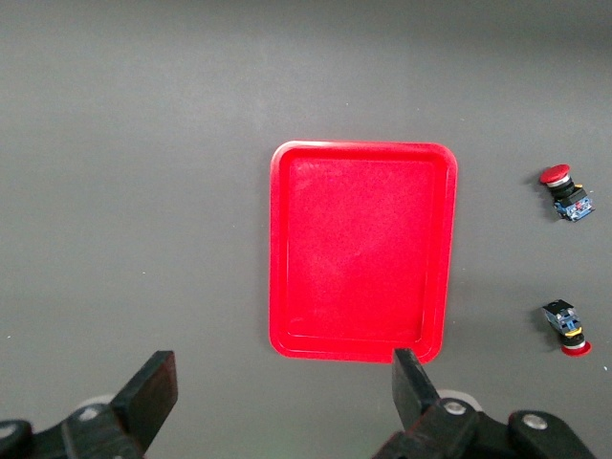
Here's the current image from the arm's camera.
[request] How far to the side of the end effector does the red tray seen at [363, 250] lie? Don't use digits.
[reply] four inches right
[request] Tell me whether the jaws would still fall short of the red tray seen at [363, 250] once pushed 6.9 inches along their axis.
[reply] yes
